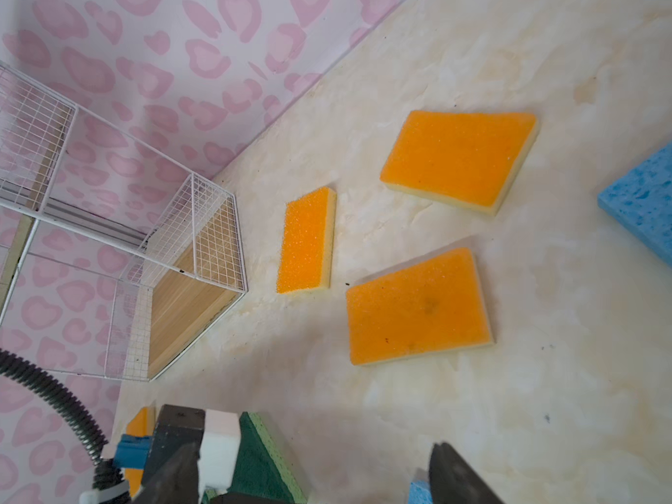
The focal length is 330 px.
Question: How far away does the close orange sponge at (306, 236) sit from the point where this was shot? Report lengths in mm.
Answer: About 380 mm from the camera.

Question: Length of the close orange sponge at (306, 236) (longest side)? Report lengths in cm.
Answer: Roughly 11.2 cm at its longest.

